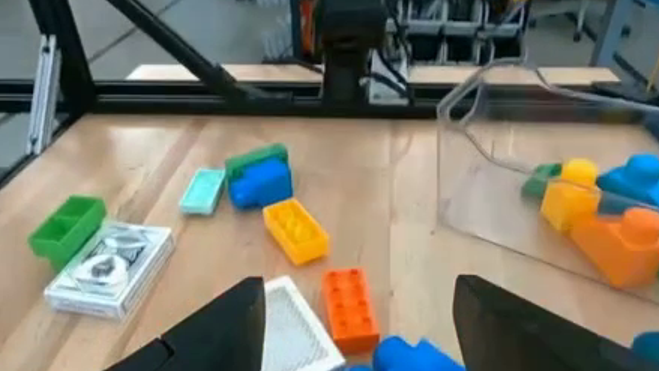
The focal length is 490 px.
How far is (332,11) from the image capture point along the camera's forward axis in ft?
1.781

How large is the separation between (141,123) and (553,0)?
12.324 feet

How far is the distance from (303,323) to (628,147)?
44.4cm

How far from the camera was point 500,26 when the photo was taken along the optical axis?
2039 mm

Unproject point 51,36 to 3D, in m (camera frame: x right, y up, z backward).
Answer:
(-0.346, 0.185, -0.594)

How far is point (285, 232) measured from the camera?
1.352ft

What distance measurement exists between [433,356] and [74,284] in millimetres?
273

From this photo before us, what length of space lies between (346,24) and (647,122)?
0.373 m

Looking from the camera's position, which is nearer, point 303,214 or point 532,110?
point 303,214

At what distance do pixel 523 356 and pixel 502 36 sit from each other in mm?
2236

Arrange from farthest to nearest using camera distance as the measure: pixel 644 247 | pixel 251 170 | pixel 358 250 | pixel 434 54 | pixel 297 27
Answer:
pixel 297 27
pixel 434 54
pixel 251 170
pixel 358 250
pixel 644 247

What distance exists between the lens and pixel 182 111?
0.648 meters

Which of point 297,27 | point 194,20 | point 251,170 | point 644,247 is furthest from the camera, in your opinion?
point 194,20

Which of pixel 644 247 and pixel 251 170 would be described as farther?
pixel 251 170

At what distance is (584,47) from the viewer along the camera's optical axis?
316.1 centimetres

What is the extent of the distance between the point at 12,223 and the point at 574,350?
1.721 ft

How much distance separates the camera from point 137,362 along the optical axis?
0.063 metres

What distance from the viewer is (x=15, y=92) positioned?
2.239 ft

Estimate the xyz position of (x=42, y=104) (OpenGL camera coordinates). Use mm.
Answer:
(-355, 100, -585)

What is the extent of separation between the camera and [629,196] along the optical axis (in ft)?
1.365

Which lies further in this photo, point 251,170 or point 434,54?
point 434,54

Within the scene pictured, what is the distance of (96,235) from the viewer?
414 millimetres

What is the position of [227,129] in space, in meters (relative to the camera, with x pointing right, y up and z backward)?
(-0.130, 0.070, -0.615)
